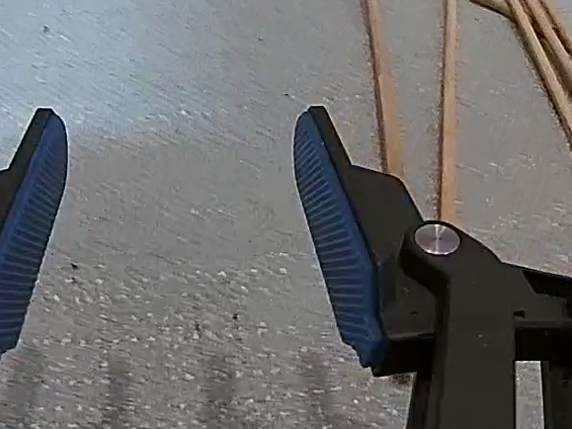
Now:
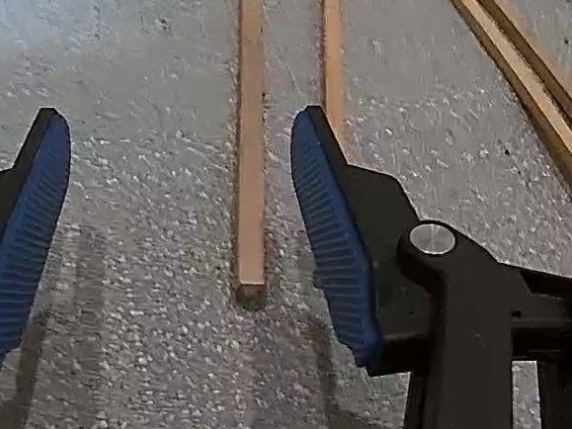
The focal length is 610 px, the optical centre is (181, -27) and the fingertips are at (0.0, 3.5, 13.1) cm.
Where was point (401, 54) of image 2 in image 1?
[509, 173]
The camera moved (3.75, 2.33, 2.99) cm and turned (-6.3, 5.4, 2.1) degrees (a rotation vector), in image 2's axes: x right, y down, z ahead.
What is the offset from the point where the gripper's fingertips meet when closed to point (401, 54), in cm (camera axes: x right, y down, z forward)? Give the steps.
Same point in image 1: (509, 173)
Lens distortion: too large to triangulate
Estimated depth ≈ 18.7 cm
Right of the camera ≈ 7.1 cm
Down from the camera ≈ 2.6 cm
Offset = (right, down, depth) - fingertips = (7.1, 2.6, 18.7) - (0.0, 3.5, 13.1) = (7.1, -0.9, 5.6) cm
Would the fingertips close on that exact spot? no
